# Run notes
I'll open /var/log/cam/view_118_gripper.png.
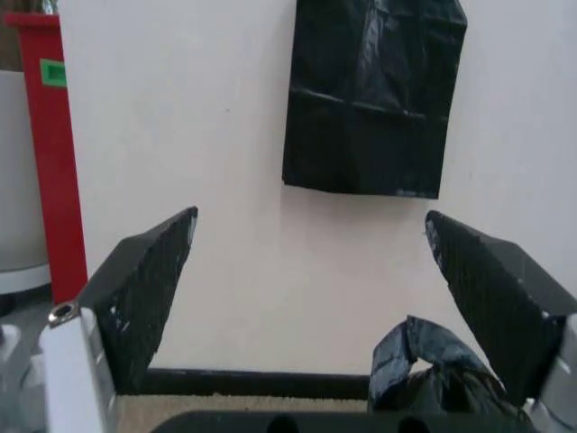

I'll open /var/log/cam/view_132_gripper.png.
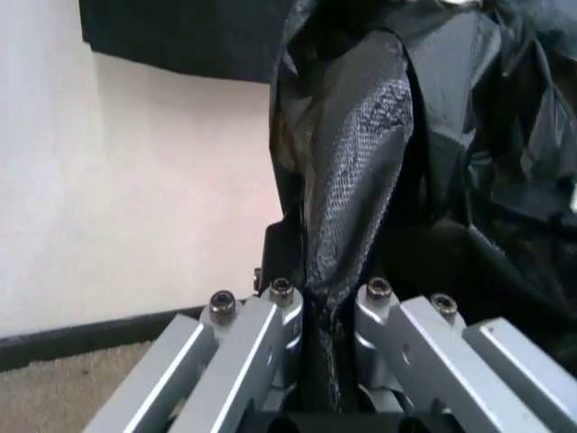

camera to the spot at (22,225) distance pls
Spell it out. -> thirty-eight centimetres
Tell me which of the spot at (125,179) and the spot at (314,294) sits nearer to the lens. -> the spot at (314,294)
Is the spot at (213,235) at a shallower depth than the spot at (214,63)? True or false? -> false
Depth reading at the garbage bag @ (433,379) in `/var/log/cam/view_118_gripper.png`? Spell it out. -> thirty-eight centimetres
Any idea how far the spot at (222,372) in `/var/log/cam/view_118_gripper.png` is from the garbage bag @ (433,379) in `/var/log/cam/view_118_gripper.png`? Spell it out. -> forty-seven centimetres
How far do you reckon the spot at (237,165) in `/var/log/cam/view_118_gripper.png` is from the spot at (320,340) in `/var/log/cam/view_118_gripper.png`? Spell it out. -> thirty-six centimetres
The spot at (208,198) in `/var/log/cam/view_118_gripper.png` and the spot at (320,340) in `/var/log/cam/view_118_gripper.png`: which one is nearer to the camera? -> the spot at (208,198) in `/var/log/cam/view_118_gripper.png`
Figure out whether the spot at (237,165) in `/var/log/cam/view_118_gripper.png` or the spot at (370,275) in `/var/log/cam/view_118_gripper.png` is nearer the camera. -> the spot at (237,165) in `/var/log/cam/view_118_gripper.png`
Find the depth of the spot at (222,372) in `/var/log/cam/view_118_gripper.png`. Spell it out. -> sixty-eight centimetres
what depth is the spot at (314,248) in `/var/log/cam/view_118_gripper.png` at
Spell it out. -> sixty-two centimetres
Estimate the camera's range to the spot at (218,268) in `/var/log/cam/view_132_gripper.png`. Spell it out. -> fifty-five centimetres
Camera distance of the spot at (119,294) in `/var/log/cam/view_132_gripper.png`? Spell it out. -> forty-nine centimetres
